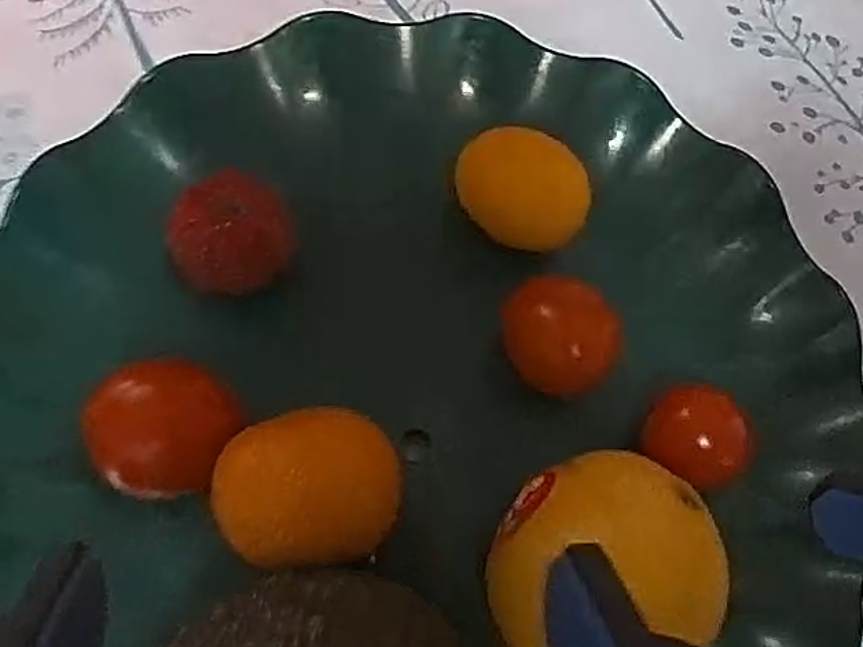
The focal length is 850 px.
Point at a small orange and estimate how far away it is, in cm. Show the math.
Position in the image: (307, 491)
Edges: (211, 493), (400, 480)
Size in the image = √((400 - 211)² + (493 - 480)²) = 189 px
Real size ≈ 4.0 cm
Depth = focal length × real size / size in the image = 850 × 4.0 / 189 = 18.0 cm
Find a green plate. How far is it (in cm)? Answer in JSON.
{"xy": [353, 111], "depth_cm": 23.6}
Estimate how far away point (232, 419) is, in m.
0.19
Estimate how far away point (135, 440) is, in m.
0.19
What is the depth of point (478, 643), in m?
0.19
